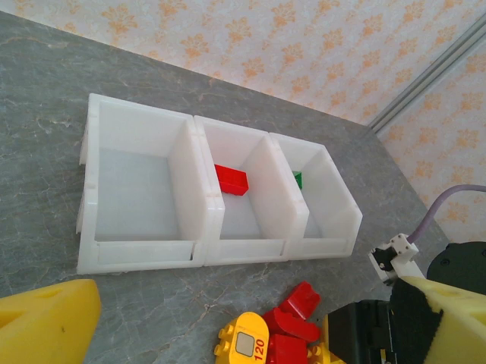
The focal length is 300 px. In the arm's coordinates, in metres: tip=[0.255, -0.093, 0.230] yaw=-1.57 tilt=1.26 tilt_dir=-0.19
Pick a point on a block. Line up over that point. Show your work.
Block: at (281, 322)
Where the gripper would land: below the image
Error right in the image: about 0.156 m
Error up in the image: about 0.070 m
Image right, in the arm's axes = (cos(yaw), sin(yaw)) = (cos(-1.57), sin(-1.57)) = (0.001, -1.000)
Image up, in the arm's axes = (-sin(yaw), cos(yaw)) = (1.000, 0.001)
Move = error right * image right + error up * image up = 0.156 * (0.001, -1.000) + 0.070 * (1.000, 0.001) = (0.070, -0.156) m
Target = tip + move = (0.255, -0.093) + (0.070, -0.156) = (0.325, -0.249) m
Length of the move = sqrt(0.070^2 + (-0.156)^2) = 0.171 m
Lined up to begin with (within 0.02 m)? 0.171 >= 0.02, so no
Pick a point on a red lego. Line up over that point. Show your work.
Red lego: at (302, 299)
Where the gripper would land: below the image
Error right in the image: about 0.199 m
Error up in the image: about 0.108 m
Image right, in the arm's axes = (cos(yaw), sin(yaw)) = (cos(-1.57), sin(-1.57)) = (0.001, -1.000)
Image up, in the arm's axes = (-sin(yaw), cos(yaw)) = (1.000, 0.001)
Move = error right * image right + error up * image up = 0.199 * (0.001, -1.000) + 0.108 * (1.000, 0.001) = (0.108, -0.199) m
Target = tip + move = (0.255, -0.093) + (0.108, -0.199) = (0.363, -0.292) m
Length of the move = sqrt(0.108^2 + (-0.199)^2) = 0.226 m
Lined up to begin with (within 0.02 m)? 0.226 >= 0.02, so no
